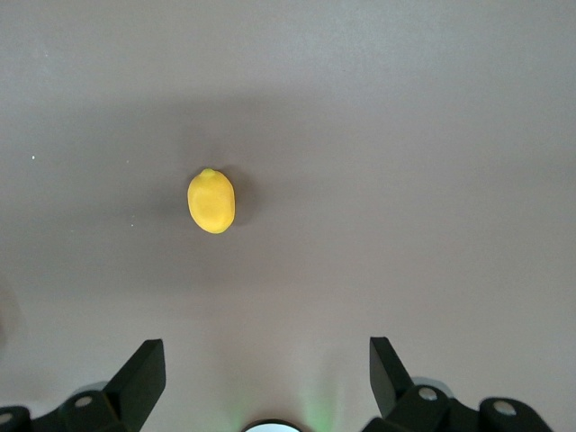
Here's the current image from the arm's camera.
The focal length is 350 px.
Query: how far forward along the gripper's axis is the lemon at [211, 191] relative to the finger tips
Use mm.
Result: 294
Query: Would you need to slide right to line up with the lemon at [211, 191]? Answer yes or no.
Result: no
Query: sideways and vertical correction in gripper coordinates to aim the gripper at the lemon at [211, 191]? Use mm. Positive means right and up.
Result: [-88, 60]
